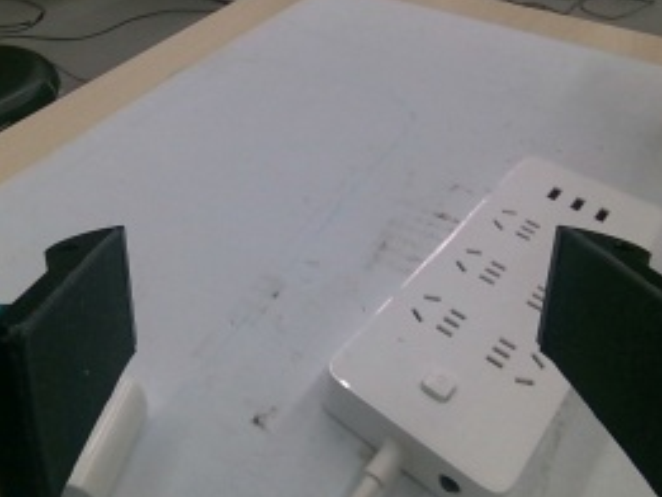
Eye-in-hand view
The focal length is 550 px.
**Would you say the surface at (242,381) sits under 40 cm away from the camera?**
yes

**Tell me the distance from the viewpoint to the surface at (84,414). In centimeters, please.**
7.8 cm or so.

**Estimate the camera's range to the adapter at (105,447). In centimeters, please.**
21.7 cm from the camera.

